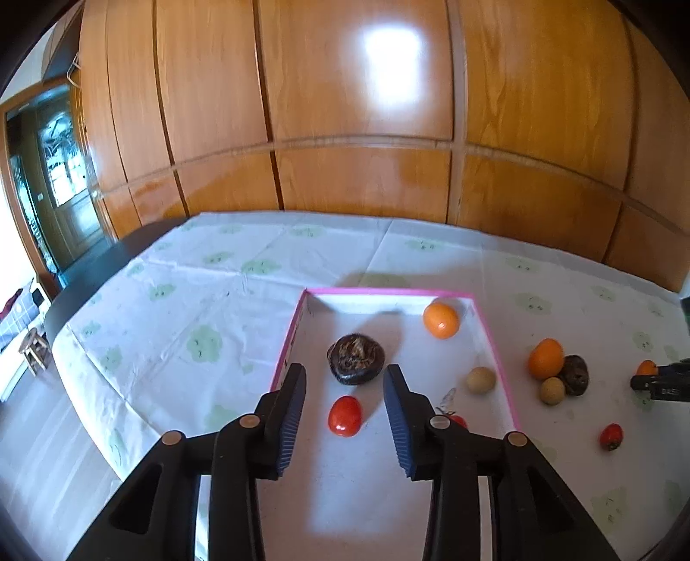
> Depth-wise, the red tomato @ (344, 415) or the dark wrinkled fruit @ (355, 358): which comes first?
the red tomato
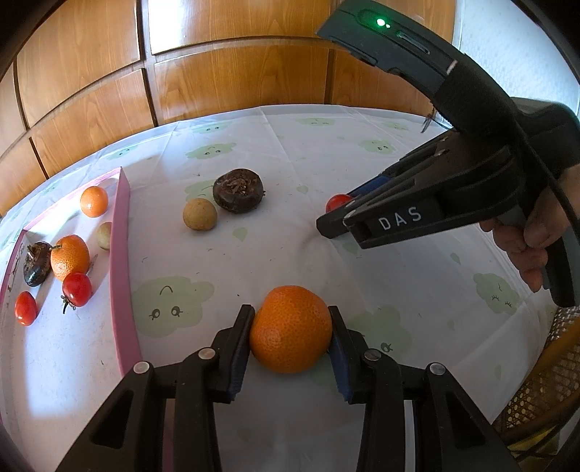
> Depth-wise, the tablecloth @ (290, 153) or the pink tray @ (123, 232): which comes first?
the pink tray
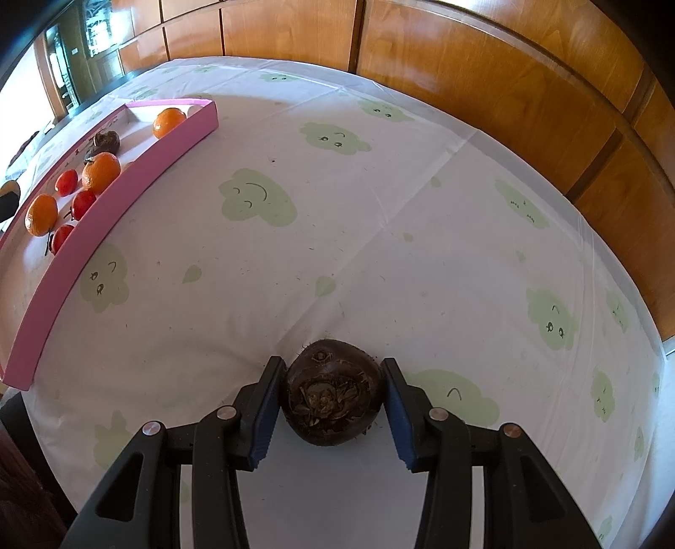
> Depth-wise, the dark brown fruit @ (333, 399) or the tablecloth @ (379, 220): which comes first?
the dark brown fruit
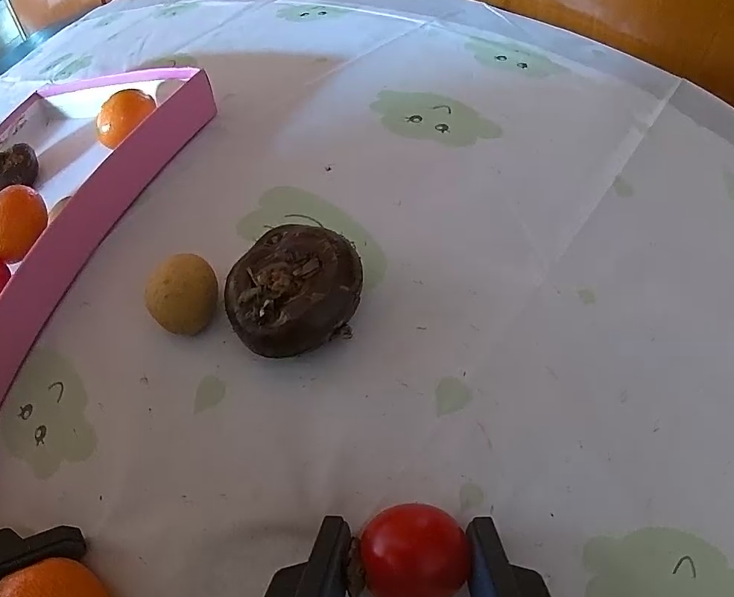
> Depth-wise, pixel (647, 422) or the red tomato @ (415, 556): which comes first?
the red tomato @ (415, 556)
